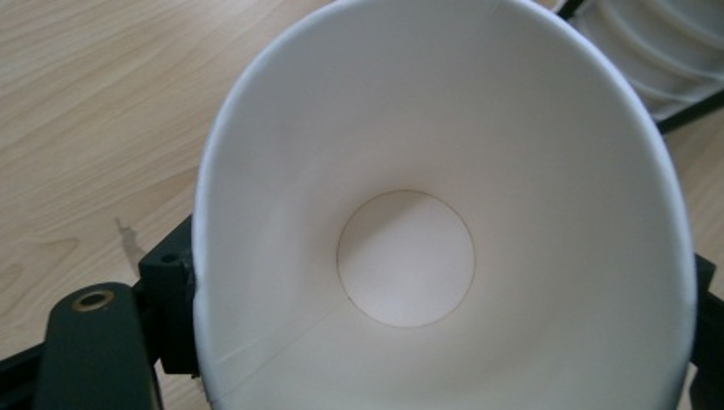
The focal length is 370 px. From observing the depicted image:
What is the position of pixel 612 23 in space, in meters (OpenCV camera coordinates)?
(0.105, -0.075, 0.152)

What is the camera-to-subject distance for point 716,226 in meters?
0.212

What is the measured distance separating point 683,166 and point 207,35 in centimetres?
30.3

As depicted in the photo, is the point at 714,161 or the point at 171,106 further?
the point at 714,161

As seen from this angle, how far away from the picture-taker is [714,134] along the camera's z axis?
0.775ft

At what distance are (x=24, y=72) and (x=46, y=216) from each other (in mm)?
89

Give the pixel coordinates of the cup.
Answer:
(444, 212)

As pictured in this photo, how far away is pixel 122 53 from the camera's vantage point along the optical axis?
0.214m

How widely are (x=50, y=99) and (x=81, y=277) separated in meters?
0.103

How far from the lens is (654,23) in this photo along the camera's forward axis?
144mm

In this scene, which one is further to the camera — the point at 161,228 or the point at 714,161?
the point at 714,161

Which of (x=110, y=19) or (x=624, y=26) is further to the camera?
(x=110, y=19)

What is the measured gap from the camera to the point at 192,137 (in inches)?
7.87

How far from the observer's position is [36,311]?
0.538ft

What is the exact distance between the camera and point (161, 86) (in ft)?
0.686

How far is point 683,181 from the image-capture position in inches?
8.70

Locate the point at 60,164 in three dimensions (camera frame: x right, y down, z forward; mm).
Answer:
(-153, -20, 187)

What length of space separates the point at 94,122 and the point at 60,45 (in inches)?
2.28
